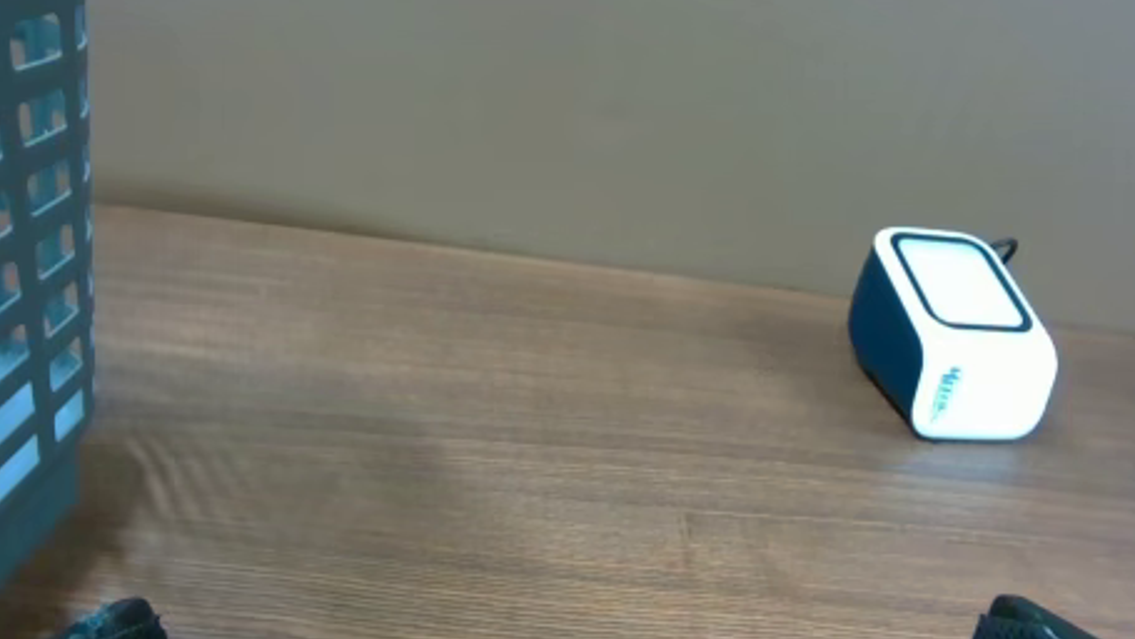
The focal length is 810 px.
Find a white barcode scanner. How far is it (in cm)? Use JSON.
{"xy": [954, 345], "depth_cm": 45.6}
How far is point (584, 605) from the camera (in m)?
0.33
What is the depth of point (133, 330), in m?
0.46
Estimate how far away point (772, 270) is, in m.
0.64
